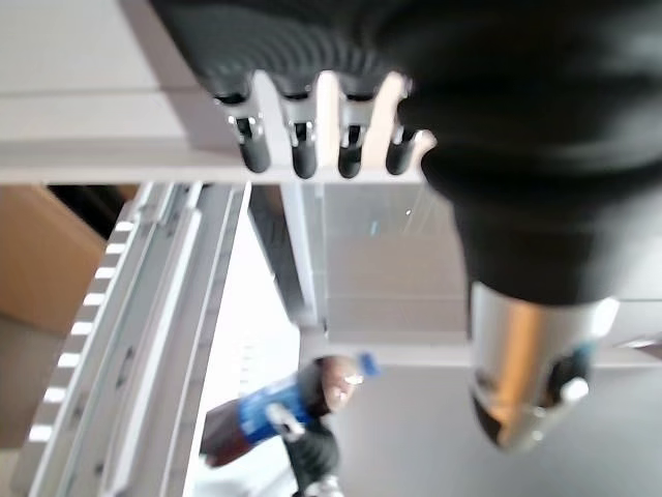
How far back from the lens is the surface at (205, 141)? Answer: approximately 10.6 inches
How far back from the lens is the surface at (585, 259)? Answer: approximately 2.4 inches
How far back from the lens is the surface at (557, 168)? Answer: approximately 2.1 inches
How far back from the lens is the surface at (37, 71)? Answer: approximately 8.9 inches
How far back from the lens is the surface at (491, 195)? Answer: approximately 2.4 inches
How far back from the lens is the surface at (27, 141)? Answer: approximately 10.8 inches
